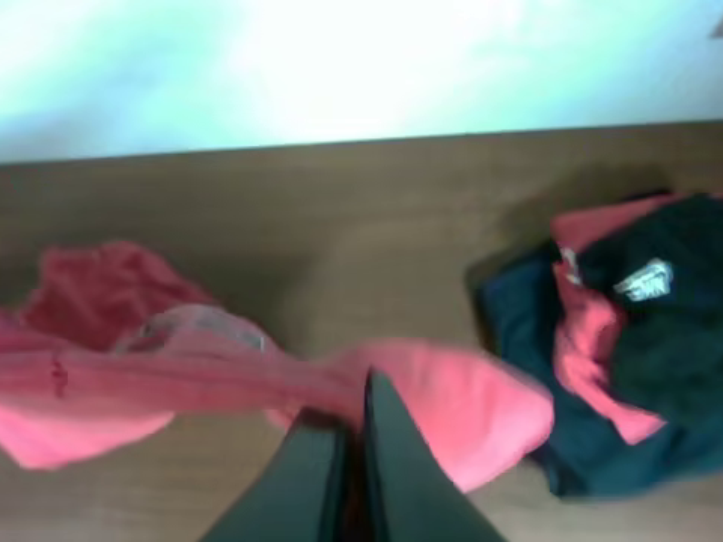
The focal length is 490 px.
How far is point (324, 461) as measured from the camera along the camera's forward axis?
0.067 m

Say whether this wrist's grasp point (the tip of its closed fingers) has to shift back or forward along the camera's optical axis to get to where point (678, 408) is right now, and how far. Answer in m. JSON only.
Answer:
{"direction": "forward", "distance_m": 0.285}

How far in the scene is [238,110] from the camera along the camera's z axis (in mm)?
559

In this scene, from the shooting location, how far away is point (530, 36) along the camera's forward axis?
0.470m

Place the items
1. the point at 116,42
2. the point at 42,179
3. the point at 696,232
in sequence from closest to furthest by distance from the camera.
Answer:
the point at 696,232 → the point at 116,42 → the point at 42,179

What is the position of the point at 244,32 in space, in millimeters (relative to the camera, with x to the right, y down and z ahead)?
(-110, -226, 457)

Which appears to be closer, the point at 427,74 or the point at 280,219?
the point at 427,74

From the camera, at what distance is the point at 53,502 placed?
18.72 inches

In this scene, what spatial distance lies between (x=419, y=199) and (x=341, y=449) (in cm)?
52.2

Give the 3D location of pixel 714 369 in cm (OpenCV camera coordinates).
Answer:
(27.1, 7.6, 37.7)

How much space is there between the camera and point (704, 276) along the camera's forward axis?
389 mm

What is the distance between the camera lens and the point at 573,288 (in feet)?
1.487

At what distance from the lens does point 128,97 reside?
1.745 ft

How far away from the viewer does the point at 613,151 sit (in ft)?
1.919

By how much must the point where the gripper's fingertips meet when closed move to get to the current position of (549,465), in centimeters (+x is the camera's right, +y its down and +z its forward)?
(16.7, 13.7, 33.7)

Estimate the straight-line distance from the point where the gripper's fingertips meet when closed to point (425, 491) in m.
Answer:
0.037

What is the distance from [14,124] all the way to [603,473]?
2.368 ft

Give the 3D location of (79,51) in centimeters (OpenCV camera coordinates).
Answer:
(-27.9, -21.7, 47.3)

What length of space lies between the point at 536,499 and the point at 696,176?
0.407m

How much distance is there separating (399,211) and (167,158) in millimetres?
308

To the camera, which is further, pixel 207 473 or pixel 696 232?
pixel 207 473

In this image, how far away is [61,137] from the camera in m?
0.596

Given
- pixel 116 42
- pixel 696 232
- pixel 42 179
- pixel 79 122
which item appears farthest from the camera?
pixel 42 179

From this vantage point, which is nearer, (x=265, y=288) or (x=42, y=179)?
(x=265, y=288)

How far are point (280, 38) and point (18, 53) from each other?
0.263 meters

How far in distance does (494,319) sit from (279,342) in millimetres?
225

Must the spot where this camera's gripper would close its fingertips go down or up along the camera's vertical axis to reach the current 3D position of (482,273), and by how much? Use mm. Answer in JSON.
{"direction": "up", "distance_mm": 32}
